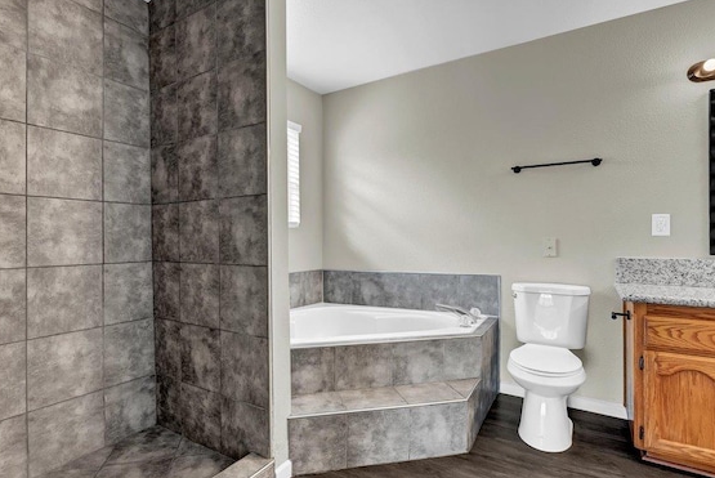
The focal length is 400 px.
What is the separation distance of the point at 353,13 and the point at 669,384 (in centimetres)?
258

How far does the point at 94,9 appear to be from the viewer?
6.40 feet

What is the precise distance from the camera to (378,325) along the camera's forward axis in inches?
124

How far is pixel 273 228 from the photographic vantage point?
1816 mm

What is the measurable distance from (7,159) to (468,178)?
274 cm

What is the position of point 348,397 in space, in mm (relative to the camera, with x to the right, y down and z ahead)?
(-53, 860, 2172)

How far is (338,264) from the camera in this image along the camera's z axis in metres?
3.64

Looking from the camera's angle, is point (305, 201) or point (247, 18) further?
point (305, 201)

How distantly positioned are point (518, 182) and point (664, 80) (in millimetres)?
960

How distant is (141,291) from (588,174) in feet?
9.29

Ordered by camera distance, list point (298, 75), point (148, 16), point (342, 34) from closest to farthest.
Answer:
point (148, 16), point (342, 34), point (298, 75)

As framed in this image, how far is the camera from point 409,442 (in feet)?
6.81

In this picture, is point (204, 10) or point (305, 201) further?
point (305, 201)

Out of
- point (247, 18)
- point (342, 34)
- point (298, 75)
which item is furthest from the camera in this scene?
point (298, 75)

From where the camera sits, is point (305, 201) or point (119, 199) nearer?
point (119, 199)

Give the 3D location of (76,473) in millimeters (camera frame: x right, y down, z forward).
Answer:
(-1274, 1063, 1745)

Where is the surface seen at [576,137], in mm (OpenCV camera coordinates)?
(1426, -665, 2711)

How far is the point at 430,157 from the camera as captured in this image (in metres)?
3.23

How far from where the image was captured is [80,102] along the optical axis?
1.89 meters

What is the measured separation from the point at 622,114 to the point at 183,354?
9.72ft

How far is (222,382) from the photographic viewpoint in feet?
6.37

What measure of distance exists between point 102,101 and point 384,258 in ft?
7.44

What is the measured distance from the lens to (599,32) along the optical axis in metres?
2.65
